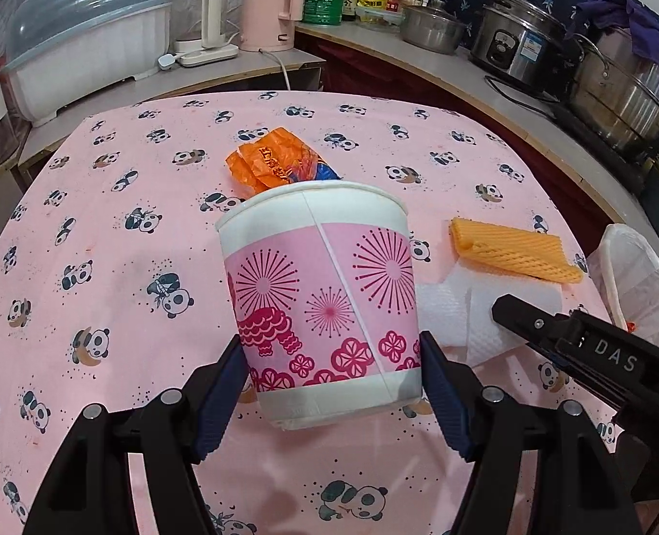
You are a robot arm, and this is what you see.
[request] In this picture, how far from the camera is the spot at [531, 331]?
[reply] I'd estimate 12.7 centimetres.
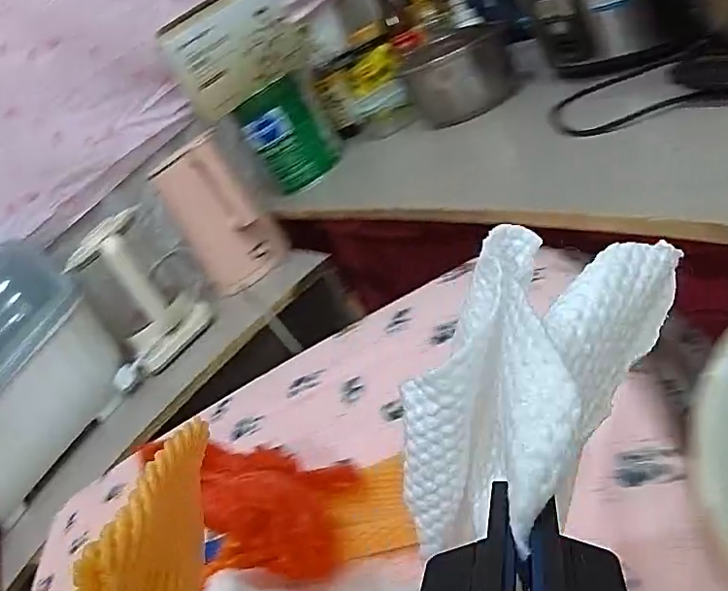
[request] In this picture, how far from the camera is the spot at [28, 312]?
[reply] I'd estimate 83.0 centimetres.
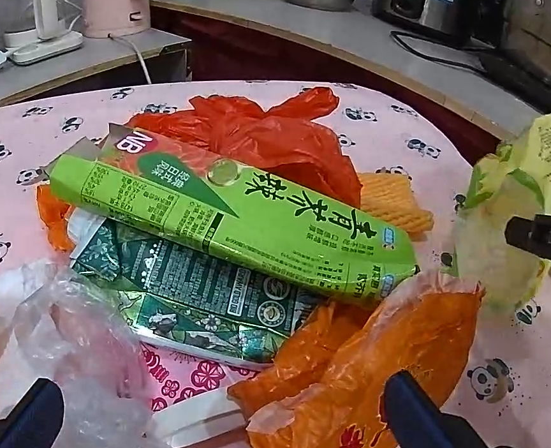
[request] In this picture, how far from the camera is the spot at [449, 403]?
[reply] I'd estimate 19.1 centimetres.
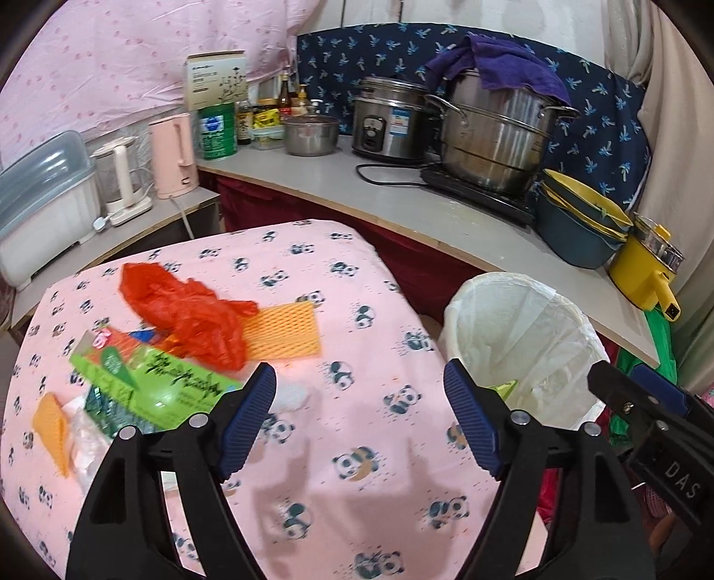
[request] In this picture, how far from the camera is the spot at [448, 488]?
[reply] I'd estimate 17.3 centimetres.
